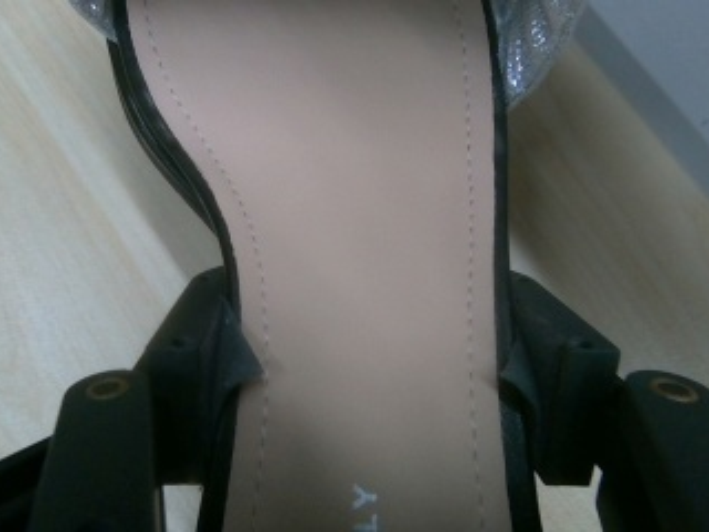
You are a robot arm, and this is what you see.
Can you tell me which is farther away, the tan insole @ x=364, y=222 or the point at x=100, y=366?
The point at x=100, y=366
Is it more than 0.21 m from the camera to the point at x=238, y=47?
No
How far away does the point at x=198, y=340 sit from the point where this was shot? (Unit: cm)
About 7.0 cm
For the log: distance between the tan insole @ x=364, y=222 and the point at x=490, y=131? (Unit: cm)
About 3.0 cm
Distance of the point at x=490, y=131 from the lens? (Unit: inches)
About 3.7 in
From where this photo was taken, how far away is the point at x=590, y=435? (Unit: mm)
About 74 mm
